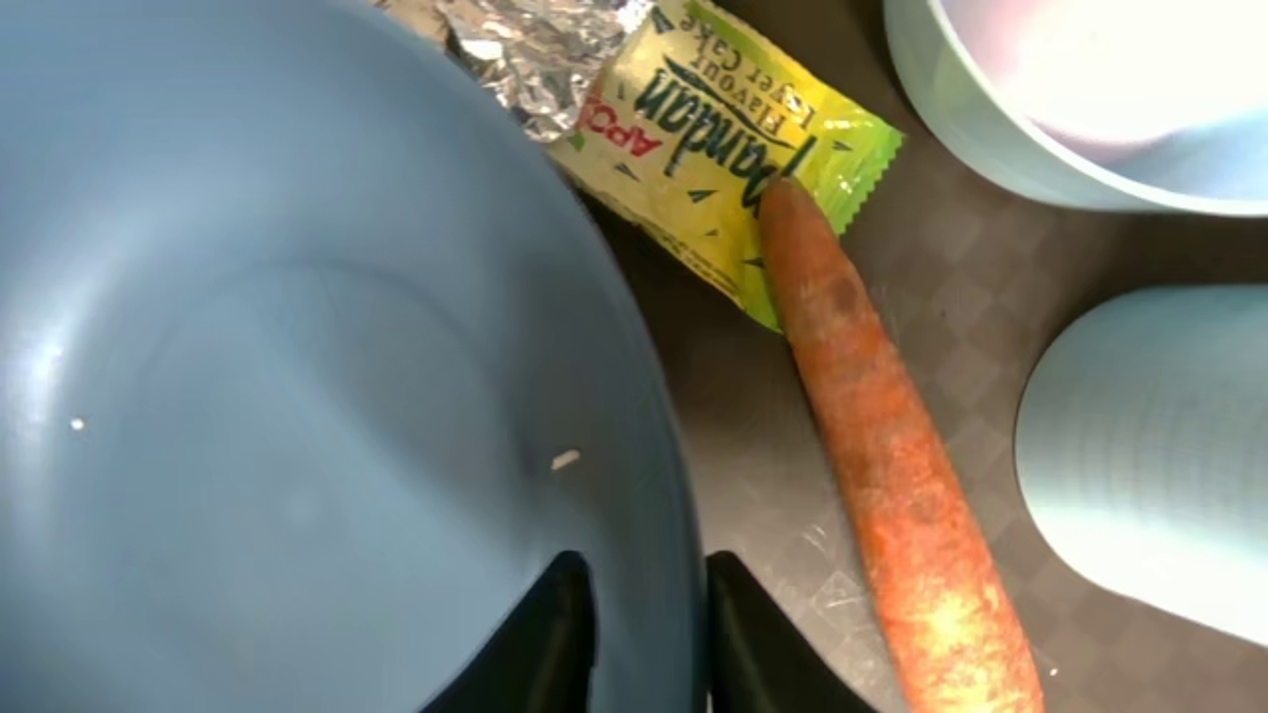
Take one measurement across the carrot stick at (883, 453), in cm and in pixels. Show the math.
Physical span ≈ 2.3 cm
Opposite edges: (834, 470), (938, 436)
Apparent span = √((938 - 834)² + (470 - 436)²) = 109 px
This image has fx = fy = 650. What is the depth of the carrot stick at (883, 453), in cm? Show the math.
Depth = focal length · physical span / apparent span = 650 · 2.3 / 109 = 13.7 cm
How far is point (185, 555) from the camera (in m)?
0.136
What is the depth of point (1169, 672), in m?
0.155
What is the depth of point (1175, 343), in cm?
12.4
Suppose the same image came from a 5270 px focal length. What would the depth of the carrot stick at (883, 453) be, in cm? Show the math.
Depth = focal length · physical span / apparent span = 5270 · 2.3 / 109 = 111.2 cm
